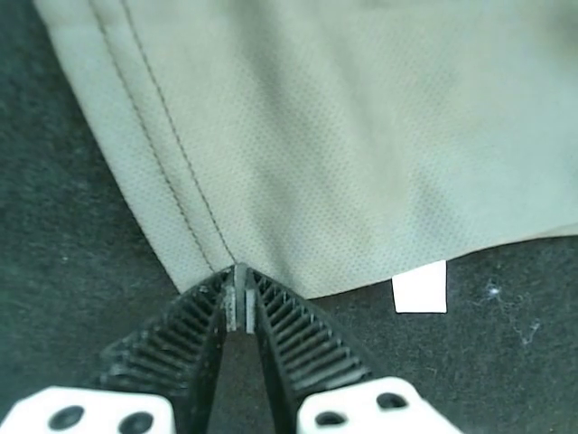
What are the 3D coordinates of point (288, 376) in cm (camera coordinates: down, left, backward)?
(3.9, -0.2, -9.7)

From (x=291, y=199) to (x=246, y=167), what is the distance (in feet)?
0.064

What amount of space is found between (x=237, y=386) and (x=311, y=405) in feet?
0.276

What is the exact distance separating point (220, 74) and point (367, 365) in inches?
3.95

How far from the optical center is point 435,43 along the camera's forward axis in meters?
0.141

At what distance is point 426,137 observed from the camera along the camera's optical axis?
0.482 ft

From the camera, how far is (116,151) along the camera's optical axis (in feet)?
0.454

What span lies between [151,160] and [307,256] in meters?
0.064

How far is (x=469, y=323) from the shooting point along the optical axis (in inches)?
6.06

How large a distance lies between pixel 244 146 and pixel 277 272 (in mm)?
47

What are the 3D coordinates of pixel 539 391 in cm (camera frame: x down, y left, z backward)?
(7.3, -10.5, -16.5)

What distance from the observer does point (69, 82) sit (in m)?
0.127

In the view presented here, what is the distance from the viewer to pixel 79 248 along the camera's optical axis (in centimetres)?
14.0

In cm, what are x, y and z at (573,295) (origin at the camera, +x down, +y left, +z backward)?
(3.0, -10.6, -14.9)

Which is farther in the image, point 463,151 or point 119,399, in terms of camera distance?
point 463,151

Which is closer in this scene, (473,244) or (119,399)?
(119,399)

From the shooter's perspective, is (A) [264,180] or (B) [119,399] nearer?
(B) [119,399]

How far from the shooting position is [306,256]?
5.84 inches

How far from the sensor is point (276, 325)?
114mm

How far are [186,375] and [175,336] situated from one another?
0.012 meters

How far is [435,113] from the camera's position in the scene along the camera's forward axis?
0.479 feet
